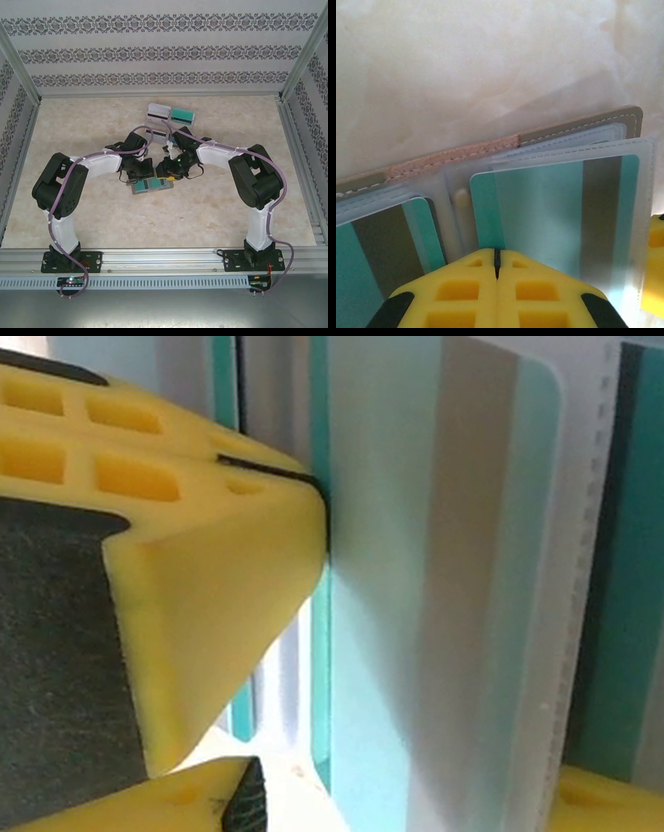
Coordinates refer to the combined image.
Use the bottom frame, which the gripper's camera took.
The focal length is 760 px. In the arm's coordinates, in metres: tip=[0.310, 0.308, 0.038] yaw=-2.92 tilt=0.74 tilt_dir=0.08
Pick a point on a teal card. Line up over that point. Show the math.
Teal card: pixel (424, 617)
Spot straight below the gripper: (410, 770)
Offset right in the picture ~ 0.001 m
Offset up in the picture ~ 0.021 m
Picture right, in the arm's axes = (cos(yaw), sin(yaw)) = (cos(-2.92), sin(-2.92)) = (-0.976, -0.220)
Picture up, in the arm's axes = (-sin(yaw), cos(yaw)) = (0.220, -0.976)
Move = offset right * picture right + offset up * picture up = 0.001 * (-0.976, -0.220) + 0.021 * (0.220, -0.976) = (0.004, -0.021) m
Target = tip + move = (0.310, 0.308) + (0.004, -0.021) = (0.314, 0.287) m
Length of the move = sqrt(0.004**2 + (-0.021)**2) = 0.021 m
Lined up before the move (within 0.02 m)? 0.021 >= 0.02, so no
